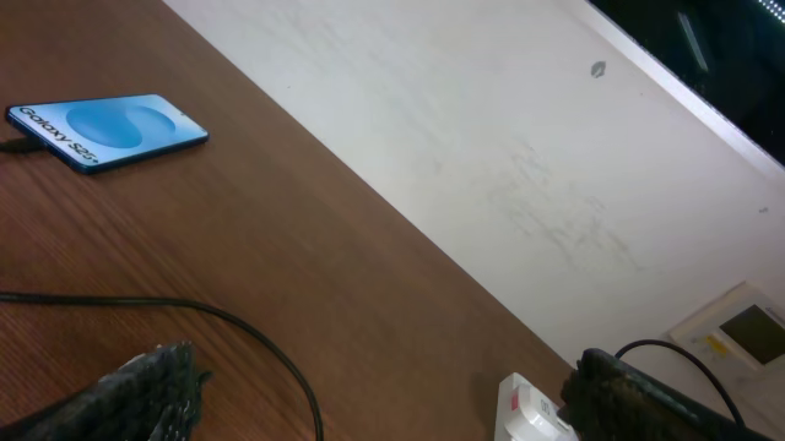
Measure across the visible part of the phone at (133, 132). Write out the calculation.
Real size ≈ 15.5 cm
Endpoints: (39, 140), (200, 127)
Size in pixels = sqrt((200 - 39)^2 + (140 - 127)^2) = 162 px
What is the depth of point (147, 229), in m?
0.305
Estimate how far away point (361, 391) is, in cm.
32.3
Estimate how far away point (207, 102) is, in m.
0.512
